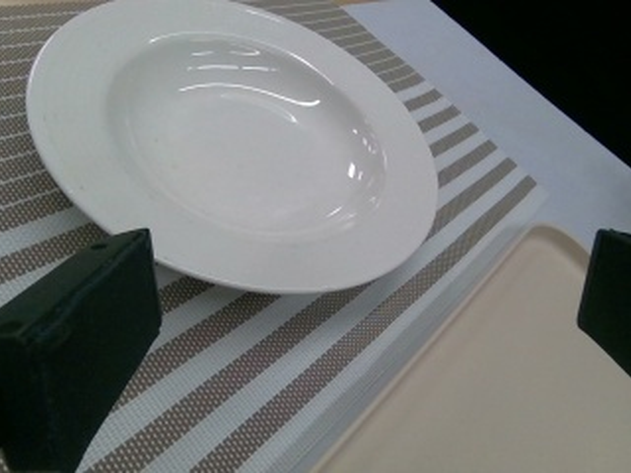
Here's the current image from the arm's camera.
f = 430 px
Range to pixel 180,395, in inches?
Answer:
6.7in
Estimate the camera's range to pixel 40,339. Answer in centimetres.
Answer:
5.6cm
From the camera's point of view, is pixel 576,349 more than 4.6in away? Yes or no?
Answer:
yes
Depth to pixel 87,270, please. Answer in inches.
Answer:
2.8in
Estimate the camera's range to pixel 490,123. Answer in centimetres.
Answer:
39.8cm
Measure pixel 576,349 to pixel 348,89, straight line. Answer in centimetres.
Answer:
22.2cm
